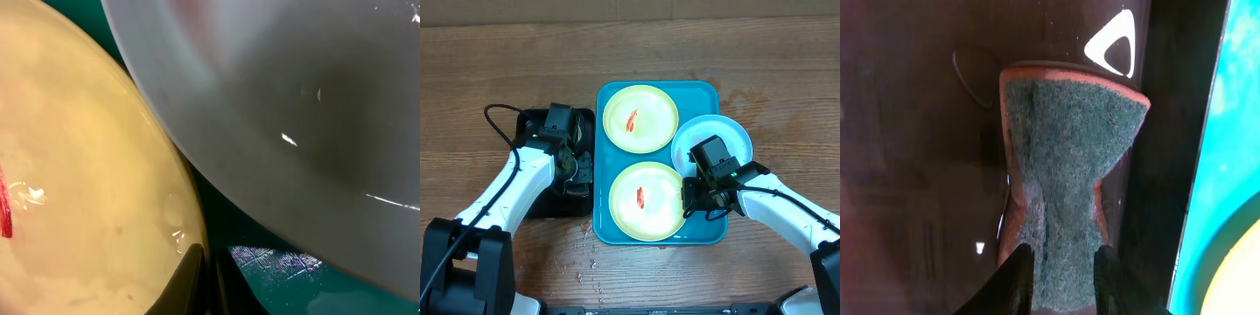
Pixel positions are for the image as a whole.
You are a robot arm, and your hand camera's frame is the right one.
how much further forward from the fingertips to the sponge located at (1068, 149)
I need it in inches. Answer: about 0.7 inches
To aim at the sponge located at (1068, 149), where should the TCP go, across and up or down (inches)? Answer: right by 0.1 inches / up by 1.3 inches
